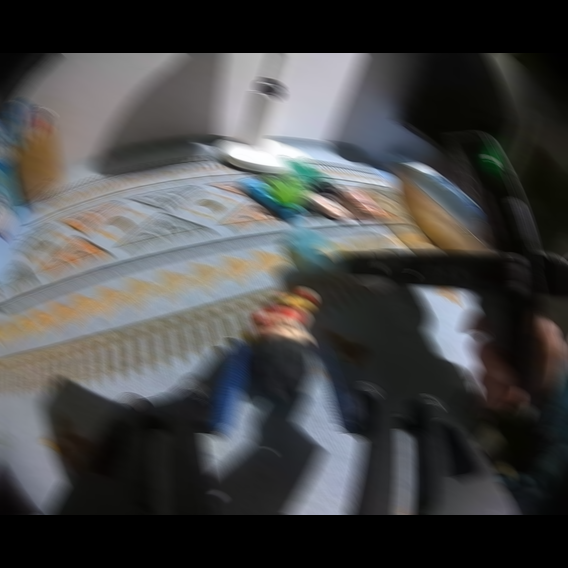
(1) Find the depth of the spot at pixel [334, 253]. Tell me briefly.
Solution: About 21.0 centimeters from the camera.
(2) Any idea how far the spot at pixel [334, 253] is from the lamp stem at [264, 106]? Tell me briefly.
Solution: They're about 27.6 centimeters apart.
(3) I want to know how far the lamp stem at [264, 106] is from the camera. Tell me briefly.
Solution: Depth: 25.9 centimeters.
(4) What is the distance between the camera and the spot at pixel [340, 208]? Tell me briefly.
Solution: The depth is 25.6 centimeters.
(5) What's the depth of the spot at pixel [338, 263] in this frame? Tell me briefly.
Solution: It's about 20.2 centimeters away.
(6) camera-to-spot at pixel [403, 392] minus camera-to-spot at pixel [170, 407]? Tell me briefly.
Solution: Depth difference is 7.2 centimeters.
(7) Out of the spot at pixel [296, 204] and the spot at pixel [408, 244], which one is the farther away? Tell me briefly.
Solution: The spot at pixel [408, 244] lies farther out.
